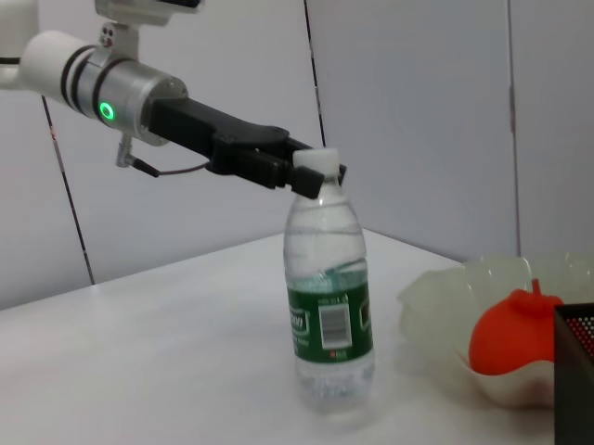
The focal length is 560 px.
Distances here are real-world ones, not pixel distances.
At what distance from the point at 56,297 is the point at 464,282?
577mm

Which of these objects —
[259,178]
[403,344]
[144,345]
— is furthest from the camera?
[144,345]

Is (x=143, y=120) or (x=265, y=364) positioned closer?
(x=143, y=120)

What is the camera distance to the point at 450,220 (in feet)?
2.331

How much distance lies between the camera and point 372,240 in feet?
2.776

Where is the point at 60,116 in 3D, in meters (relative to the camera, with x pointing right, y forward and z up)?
(-0.342, 0.801, 0.152)

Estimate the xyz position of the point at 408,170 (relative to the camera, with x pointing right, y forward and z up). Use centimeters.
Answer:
(14.3, 76.2, 7.3)

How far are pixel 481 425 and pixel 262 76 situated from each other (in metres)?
0.642

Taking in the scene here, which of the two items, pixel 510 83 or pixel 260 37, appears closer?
pixel 510 83

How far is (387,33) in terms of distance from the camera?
2.385 feet

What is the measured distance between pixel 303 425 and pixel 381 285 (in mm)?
273

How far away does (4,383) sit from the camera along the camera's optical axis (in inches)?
22.67

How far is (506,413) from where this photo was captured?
41.2 cm

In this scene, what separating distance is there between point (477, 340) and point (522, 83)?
0.280 m

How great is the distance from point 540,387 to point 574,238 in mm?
224

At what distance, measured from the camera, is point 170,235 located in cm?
89.3

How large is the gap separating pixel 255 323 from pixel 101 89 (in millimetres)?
306

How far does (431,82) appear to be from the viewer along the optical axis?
0.677 m

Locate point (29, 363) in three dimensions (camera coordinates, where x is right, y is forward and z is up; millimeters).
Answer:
(-295, 611, -151)

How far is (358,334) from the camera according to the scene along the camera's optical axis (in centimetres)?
42.7

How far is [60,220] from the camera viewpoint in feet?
2.738

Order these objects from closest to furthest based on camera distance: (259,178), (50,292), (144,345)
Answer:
(259,178) < (144,345) < (50,292)
